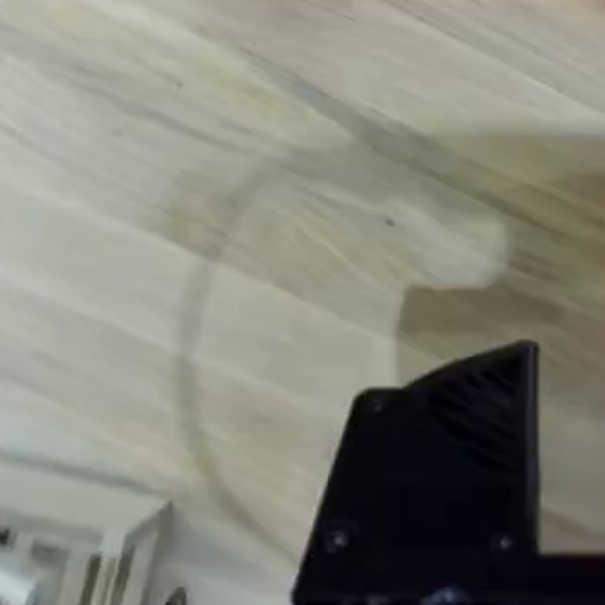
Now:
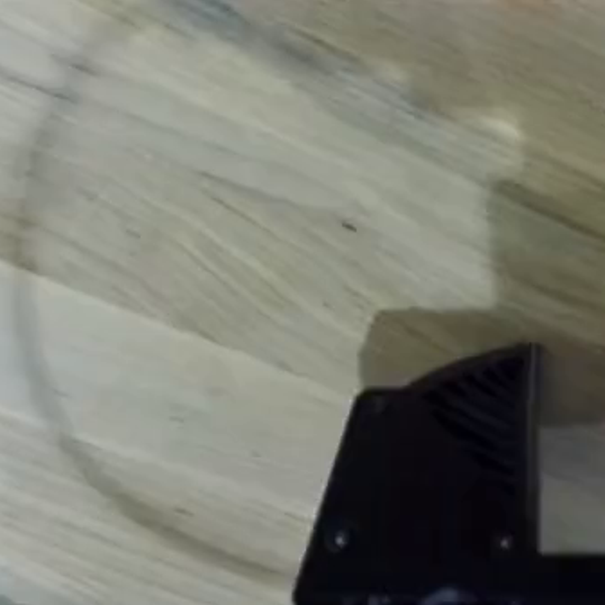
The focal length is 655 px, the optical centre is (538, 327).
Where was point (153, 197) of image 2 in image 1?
[270, 205]
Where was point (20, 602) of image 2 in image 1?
[154, 487]
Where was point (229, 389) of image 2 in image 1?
[308, 330]
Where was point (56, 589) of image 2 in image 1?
[179, 475]
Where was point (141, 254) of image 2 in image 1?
[259, 241]
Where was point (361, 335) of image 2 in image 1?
[397, 297]
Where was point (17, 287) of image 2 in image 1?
[179, 261]
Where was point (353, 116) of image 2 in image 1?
[395, 156]
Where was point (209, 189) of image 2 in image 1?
[304, 200]
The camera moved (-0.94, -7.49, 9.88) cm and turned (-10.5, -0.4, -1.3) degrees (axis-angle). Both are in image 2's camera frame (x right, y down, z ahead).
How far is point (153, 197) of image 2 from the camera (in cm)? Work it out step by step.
Match in image 1: (270, 205)
Lens distortion: small
With the camera's turn undone = (270, 205) rotated by (10.5, 0.4, 1.3) degrees = (265, 69)
Shift in y = 69 - 197 = -128 px
Pixels from centre = 69 - 327 = -258 px
Depth = (focal length × move down - pixels from centre × move ahead) / shift = (655 × (-7.49) - (-258) × 9.88) / (-128) = (-4905.95 - (-2549.04)) / (-128) = -2356.91 / (-128) = 18.4 cm
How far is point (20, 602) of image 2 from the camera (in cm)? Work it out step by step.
Match in image 1: (154, 487)
Lens distortion: small
With the camera's turn undone = (154, 487) rotated by (10.5, 0.4, 1.3) degrees = (168, 355)
Shift in y = 355 - 602 = -247 px
Pixels from centre = 355 - 327 = 28 px
Depth = (focal length × move down - pixels from centre × move ahead) / shift = (655 × (-7.49) - 28 × 9.88) / (-247) = (-4905.95 - 276.64) / (-247) = -5182.59 / (-247) = 21.0 cm
